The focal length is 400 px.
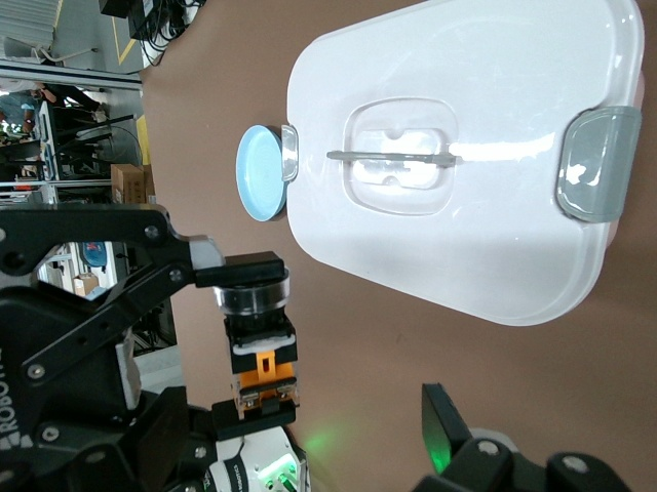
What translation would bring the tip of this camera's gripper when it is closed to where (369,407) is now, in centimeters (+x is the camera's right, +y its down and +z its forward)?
(7.4, 20.5, 49.2)

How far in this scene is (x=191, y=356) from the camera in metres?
1.332

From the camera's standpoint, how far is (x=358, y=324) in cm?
64.6

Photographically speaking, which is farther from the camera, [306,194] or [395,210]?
[306,194]

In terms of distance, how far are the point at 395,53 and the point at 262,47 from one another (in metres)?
0.508

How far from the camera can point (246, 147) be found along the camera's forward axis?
0.828m

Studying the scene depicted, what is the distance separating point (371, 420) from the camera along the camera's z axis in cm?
65.9

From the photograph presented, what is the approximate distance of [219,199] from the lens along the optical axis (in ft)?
3.240

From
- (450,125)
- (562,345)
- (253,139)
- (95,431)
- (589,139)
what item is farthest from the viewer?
(253,139)

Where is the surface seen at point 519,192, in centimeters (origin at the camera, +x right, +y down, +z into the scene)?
(12.9, -3.8, 27.0)

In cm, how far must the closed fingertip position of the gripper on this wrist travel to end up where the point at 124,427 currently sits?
7.8

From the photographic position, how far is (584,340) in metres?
0.392

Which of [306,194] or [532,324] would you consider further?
[306,194]

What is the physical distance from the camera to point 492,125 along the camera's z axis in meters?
0.278

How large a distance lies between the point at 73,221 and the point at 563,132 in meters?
0.268

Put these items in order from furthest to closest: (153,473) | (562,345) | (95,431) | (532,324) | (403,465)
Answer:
(403,465) > (562,345) > (532,324) > (95,431) > (153,473)

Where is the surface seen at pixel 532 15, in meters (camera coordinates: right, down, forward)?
(0.127, -0.147, 0.249)

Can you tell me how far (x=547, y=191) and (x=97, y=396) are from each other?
0.894 feet

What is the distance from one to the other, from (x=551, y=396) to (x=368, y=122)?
348 millimetres

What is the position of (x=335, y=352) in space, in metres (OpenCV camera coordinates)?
(0.008, 0.186, 0.707)

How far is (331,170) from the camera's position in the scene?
0.413 meters

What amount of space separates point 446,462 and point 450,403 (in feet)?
0.065

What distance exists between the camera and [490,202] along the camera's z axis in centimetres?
28.9

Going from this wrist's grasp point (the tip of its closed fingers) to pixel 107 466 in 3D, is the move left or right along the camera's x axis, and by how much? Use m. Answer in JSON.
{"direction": "left", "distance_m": 0.046}

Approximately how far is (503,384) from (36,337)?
46.4cm

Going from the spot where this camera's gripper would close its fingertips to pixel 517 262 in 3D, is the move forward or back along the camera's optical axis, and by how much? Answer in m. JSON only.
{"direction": "forward", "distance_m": 0.115}

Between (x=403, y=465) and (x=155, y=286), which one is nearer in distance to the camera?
(x=155, y=286)
